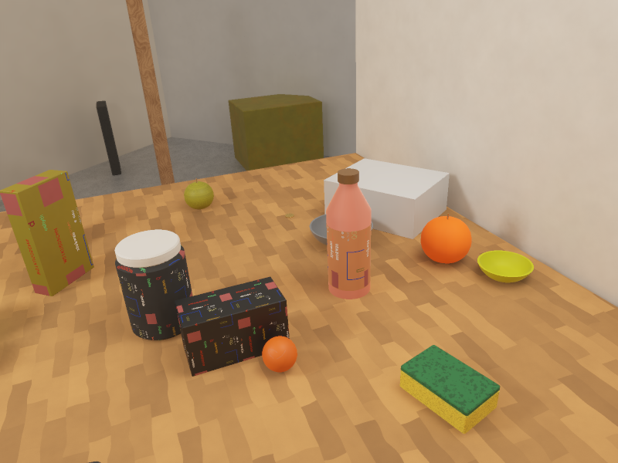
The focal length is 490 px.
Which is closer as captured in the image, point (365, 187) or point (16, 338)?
point (16, 338)

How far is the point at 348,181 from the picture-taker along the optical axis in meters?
0.67

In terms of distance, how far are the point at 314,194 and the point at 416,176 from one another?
253mm

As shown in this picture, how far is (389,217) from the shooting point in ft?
2.96

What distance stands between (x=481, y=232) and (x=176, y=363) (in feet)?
1.94

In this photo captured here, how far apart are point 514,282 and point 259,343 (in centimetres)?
39.9

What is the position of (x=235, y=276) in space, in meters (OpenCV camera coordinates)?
(-0.121, 0.075, 0.804)

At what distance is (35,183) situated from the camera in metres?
0.73

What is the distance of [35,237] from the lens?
2.402 feet

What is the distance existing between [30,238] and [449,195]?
769mm

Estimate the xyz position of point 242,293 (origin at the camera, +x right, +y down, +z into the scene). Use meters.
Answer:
(-0.084, 0.079, 0.621)

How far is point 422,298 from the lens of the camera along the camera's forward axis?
724 millimetres

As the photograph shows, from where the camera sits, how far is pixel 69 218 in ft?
2.59

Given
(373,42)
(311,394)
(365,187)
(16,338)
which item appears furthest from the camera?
(373,42)

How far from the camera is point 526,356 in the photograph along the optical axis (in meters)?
0.60

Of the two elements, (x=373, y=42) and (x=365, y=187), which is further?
(x=373, y=42)

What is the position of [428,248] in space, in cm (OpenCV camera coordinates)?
(19.3, 2.8, 78.9)

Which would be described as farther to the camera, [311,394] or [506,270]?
[506,270]

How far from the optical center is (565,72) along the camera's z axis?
695mm

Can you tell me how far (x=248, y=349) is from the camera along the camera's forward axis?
2.009 ft

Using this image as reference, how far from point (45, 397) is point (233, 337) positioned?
23.0 cm

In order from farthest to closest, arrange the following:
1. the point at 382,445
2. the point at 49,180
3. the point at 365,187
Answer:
the point at 365,187 → the point at 49,180 → the point at 382,445

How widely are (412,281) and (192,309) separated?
1.153 ft
